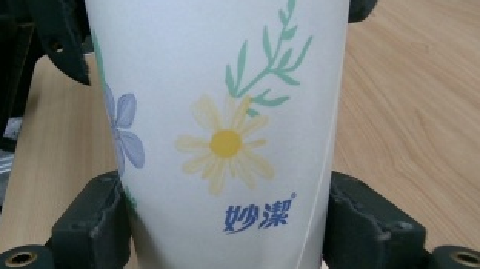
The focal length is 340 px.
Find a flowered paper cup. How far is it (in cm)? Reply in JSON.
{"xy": [220, 62], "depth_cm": 6.2}
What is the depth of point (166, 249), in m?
0.082
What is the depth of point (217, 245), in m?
0.078
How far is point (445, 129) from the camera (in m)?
0.252
